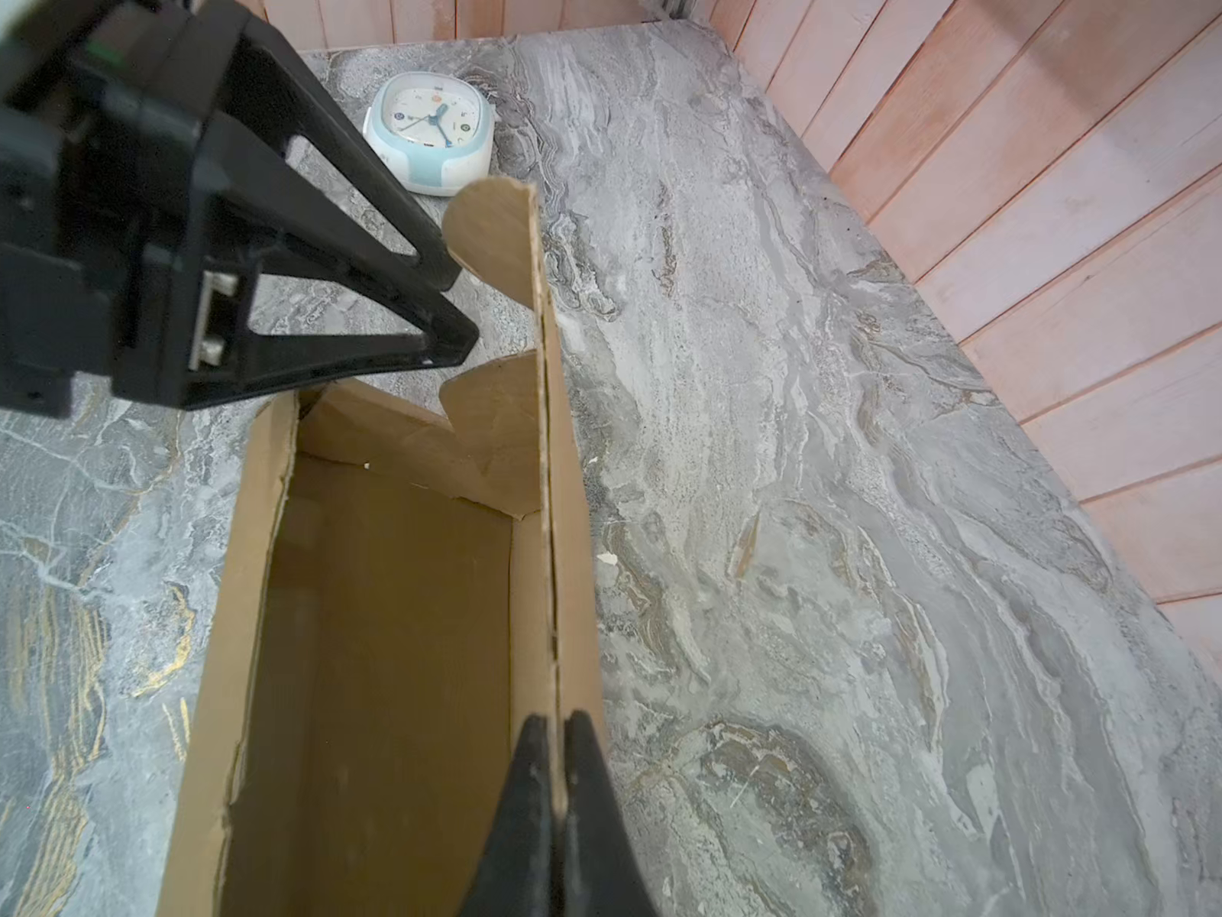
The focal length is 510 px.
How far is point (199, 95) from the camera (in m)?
0.104
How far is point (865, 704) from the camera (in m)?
0.311
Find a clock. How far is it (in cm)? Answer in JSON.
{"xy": [428, 119], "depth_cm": 39.6}
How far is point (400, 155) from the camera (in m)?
0.385
